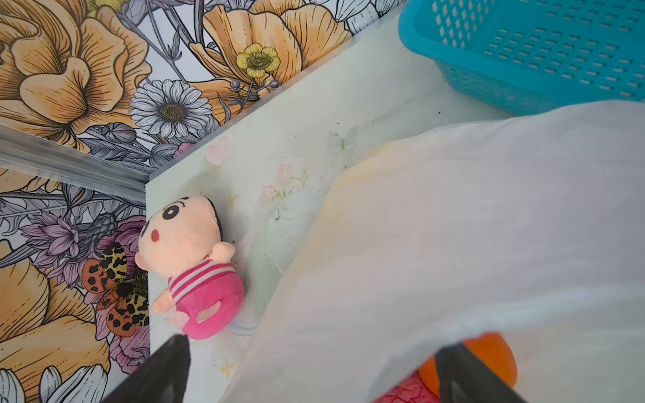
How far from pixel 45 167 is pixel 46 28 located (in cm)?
21.8

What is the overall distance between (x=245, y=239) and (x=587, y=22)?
17.84 inches

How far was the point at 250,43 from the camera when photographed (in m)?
0.379

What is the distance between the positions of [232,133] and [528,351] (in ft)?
1.490

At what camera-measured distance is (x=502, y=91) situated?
9.64 inches

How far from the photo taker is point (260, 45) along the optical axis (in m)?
0.387

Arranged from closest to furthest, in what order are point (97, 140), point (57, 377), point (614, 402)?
point (614, 402) → point (57, 377) → point (97, 140)

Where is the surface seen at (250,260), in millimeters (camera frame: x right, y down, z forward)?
(-102, 77, 381)

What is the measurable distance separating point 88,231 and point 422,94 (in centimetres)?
55.7

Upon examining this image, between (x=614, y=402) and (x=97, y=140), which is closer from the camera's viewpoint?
(x=614, y=402)

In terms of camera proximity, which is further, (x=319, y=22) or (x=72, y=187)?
(x=72, y=187)

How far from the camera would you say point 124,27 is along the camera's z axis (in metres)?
0.315

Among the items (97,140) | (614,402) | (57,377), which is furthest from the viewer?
(97,140)

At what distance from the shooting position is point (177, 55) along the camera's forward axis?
0.363 metres

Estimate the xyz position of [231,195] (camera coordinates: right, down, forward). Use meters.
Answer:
(-0.143, -0.009, 0.424)

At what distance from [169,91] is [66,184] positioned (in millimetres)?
241

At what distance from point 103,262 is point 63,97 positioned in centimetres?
24.9

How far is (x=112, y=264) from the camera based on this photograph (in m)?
0.464

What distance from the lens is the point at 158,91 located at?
1.317 feet

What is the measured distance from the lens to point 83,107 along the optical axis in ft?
1.271

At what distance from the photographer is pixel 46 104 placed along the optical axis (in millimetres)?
366

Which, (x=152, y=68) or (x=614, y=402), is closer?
(x=614, y=402)

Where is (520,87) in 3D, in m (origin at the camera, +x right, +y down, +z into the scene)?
(0.149, -0.080, 0.208)
